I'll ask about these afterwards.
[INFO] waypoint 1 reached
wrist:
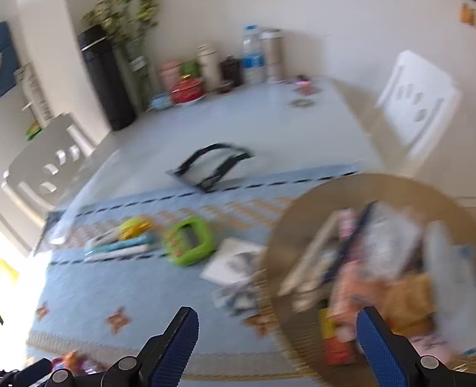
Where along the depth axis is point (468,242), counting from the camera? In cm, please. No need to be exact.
20 cm.
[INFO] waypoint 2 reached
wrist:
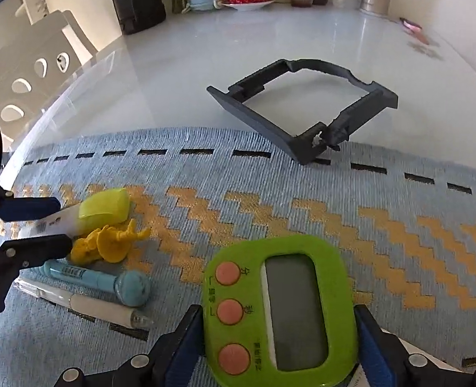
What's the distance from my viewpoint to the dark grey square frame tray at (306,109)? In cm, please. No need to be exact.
20 cm.
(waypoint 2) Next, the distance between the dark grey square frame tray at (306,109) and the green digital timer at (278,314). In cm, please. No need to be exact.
17 cm.
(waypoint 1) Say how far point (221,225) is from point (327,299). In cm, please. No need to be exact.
19 cm.
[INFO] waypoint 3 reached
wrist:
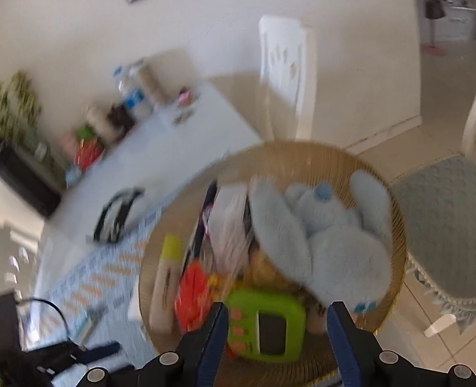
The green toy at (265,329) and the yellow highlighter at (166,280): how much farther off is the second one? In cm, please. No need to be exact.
7 cm.
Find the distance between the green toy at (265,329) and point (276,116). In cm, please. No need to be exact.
70 cm.
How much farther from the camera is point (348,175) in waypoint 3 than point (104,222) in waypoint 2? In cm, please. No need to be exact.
9 cm.
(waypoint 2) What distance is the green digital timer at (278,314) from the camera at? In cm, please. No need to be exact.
9 cm.
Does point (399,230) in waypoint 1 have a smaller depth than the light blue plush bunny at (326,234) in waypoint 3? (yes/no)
No.
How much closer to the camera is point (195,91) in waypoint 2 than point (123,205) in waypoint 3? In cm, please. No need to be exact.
21 cm.
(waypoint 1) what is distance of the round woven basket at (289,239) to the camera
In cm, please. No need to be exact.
27 cm.
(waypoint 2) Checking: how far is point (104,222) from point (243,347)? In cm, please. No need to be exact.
11 cm.
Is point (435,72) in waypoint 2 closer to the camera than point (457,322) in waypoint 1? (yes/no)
No.
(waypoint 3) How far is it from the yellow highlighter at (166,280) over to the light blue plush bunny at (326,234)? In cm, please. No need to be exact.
17 cm.
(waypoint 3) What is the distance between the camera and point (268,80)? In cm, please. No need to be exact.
78 cm.
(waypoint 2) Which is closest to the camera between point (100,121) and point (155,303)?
Point (155,303).
